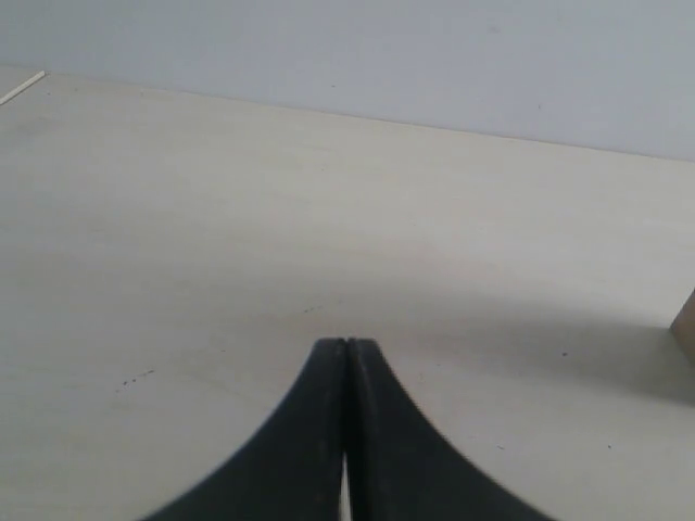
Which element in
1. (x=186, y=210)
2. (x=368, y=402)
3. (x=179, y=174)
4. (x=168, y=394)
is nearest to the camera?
(x=368, y=402)

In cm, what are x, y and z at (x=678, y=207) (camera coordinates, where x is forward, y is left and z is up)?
(58.0, -35.7, 3.1)

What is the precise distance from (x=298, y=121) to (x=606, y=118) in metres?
0.380

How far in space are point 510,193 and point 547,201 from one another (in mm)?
38

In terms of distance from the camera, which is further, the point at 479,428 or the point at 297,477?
the point at 479,428

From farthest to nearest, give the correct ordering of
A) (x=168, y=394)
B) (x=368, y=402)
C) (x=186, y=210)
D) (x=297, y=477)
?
(x=186, y=210), (x=168, y=394), (x=368, y=402), (x=297, y=477)

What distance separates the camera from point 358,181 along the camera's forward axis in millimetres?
552

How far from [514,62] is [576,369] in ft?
1.304

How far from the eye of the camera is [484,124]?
68.3 cm

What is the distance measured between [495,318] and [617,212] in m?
0.244

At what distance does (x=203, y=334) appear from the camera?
14.15 inches

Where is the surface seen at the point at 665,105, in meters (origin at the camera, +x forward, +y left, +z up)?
(0.647, -0.383, 0.157)

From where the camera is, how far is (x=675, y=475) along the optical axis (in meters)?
0.312

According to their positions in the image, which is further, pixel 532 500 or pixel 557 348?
pixel 557 348

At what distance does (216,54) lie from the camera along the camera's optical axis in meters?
0.657

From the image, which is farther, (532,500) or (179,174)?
(179,174)

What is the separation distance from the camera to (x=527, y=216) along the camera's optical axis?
1.747 feet

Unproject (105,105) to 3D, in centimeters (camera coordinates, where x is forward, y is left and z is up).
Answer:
(63.1, 28.0, 15.3)

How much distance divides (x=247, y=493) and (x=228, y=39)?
65.2cm

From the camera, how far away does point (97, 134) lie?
57.1cm

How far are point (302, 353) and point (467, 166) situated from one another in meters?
0.340

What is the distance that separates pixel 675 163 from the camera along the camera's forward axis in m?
0.677

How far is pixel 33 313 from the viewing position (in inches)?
14.13
